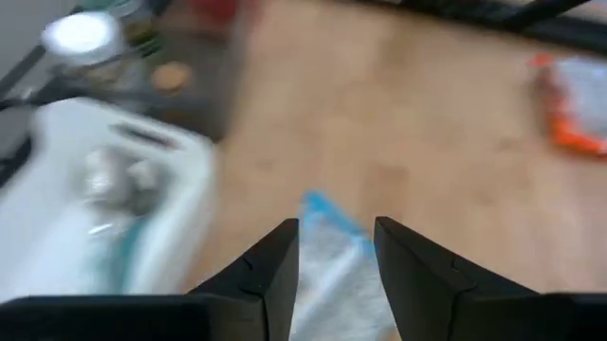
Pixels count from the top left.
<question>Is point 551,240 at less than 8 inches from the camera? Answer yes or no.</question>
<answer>No.</answer>
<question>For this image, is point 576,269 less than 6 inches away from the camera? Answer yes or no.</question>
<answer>No.</answer>
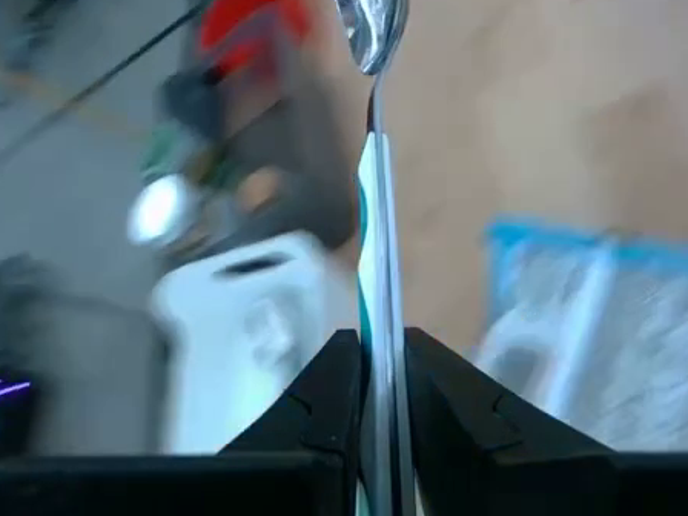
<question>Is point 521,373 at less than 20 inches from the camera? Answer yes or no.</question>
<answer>Yes.</answer>
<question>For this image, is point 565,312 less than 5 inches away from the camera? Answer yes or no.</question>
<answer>No.</answer>
